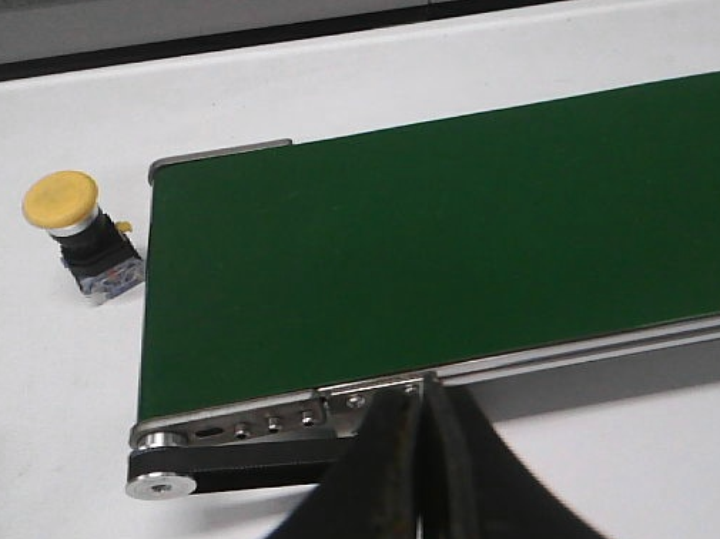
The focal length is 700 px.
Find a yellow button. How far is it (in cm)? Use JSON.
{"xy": [60, 198], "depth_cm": 36.8}
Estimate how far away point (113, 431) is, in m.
0.372
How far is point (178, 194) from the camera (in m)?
0.372
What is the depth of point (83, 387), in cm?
38.8
